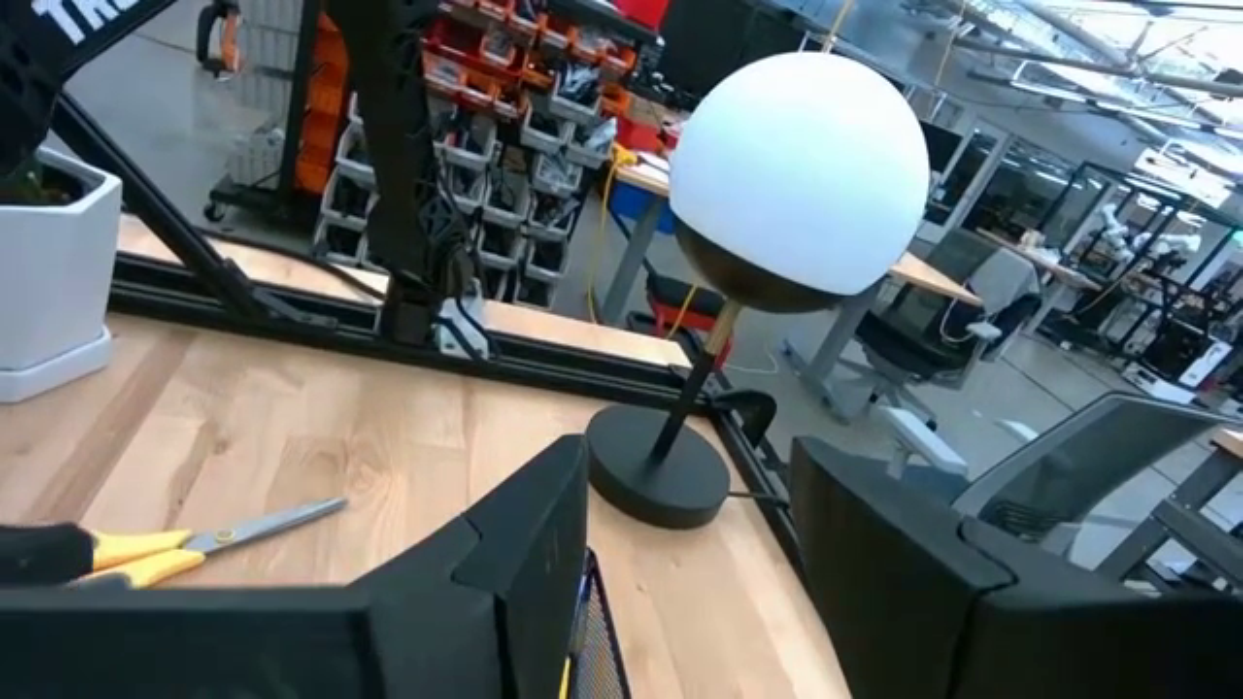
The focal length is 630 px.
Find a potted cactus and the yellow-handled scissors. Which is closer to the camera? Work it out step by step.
Potted cactus: pixel (63, 181), depth ≈ 43.0 cm
Yellow-handled scissors: pixel (140, 560), depth ≈ 35.4 cm
Comparison: 35.4 < 43.0
Answer: yellow-handled scissors
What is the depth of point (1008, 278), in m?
2.970
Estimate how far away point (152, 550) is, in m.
0.361
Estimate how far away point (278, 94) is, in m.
2.323
